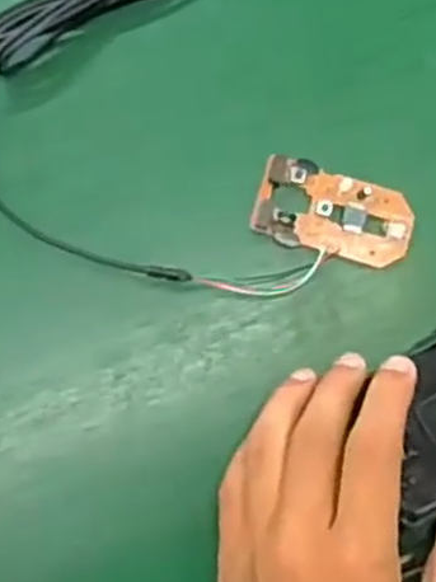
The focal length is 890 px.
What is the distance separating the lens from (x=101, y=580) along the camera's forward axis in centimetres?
40.5

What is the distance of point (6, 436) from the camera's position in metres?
0.38

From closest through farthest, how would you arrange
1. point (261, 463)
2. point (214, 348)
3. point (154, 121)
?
point (261, 463) < point (214, 348) < point (154, 121)

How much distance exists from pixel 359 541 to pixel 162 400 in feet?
0.35

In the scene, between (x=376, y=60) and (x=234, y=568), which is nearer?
(x=234, y=568)

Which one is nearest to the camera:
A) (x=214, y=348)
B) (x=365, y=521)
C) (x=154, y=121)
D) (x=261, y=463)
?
(x=365, y=521)

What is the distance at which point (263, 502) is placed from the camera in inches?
13.46

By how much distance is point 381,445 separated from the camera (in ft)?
1.06

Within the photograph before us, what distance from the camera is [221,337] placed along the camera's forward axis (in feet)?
1.27

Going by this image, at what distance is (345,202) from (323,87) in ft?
0.30

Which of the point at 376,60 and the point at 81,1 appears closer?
the point at 81,1

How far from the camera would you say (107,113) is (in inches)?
16.84

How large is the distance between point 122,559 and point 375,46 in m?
0.28

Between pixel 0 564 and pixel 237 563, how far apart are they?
11.2 cm

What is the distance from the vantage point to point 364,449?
323 millimetres

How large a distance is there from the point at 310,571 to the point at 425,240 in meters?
0.20

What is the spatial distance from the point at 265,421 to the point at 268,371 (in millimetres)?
36

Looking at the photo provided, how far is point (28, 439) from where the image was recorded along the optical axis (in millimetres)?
378

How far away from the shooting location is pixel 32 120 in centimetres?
40.9

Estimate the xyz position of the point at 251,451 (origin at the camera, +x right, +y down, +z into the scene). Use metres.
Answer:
(0.012, 0.061, 0.352)

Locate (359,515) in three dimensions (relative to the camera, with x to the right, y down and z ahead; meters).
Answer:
(0.048, 0.076, 0.317)

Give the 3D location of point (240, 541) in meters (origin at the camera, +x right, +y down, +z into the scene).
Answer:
(0.008, 0.093, 0.344)

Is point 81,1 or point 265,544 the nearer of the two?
point 265,544
